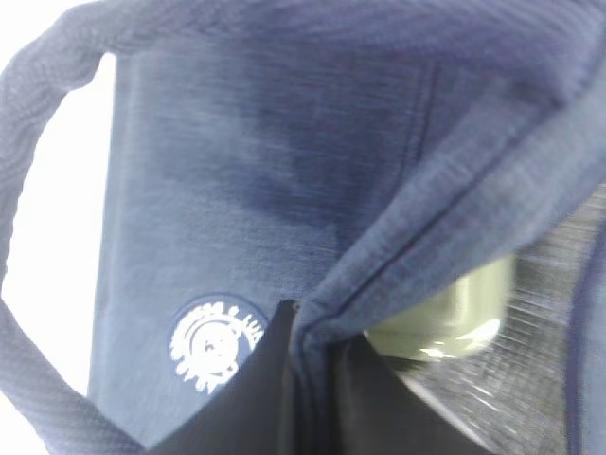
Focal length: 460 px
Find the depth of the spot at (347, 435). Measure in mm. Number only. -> 66
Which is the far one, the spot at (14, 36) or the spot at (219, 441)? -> spot at (14, 36)
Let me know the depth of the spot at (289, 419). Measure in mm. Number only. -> 72
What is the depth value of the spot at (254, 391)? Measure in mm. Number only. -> 78
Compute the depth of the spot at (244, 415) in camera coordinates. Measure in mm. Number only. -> 71
